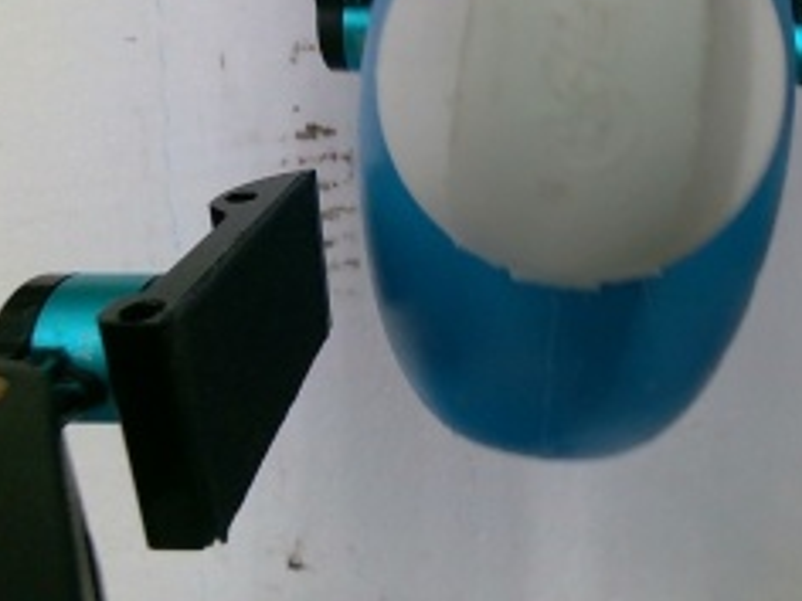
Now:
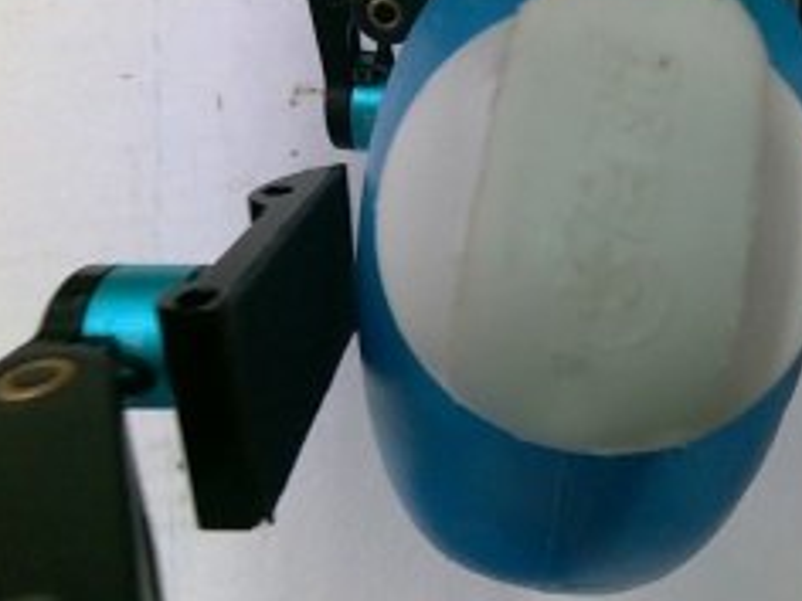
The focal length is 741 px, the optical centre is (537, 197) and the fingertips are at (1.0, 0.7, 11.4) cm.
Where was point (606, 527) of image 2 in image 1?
[597, 382]
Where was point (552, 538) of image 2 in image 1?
[548, 393]
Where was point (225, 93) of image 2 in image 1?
[227, 52]
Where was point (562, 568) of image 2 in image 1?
[559, 428]
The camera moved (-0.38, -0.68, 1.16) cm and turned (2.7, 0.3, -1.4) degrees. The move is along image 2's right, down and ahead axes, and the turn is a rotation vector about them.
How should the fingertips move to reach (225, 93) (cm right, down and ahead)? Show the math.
Same point in image 1: (227, 52)
Lens distortion: small
With the camera's turn undone = (227, 52) rotated by (-2.7, -0.3, 1.4) degrees = (228, 80)
Disparity in y = 80 - 93 = -13 px
Pixels from centre = 80 - 197 = -117 px
Depth = (focal length * move down - pixels from centre * move ahead) / disparity = (741 * (-0.68) - (-117) * 1.16) / (-13) = (-503.88 - (-135.72)) / (-13) = -368.16 / (-13) = 28.3 cm
Right of the camera = (x - centre x) * depth / focal length = (225 - 537) * 28.3 / 741 = -11.9 cm
Down from the camera = (y - centre y) * depth / focal length = (93 - 197) * 28.3 / 741 = -4.0 cm
Offset = (right, down, depth) - fingertips = (-11.9, -4.0, 28.3) - (1.0, 0.7, 11.4) = (-12.9, -4.7, 16.9) cm
Is that point where the fingertips would close? no
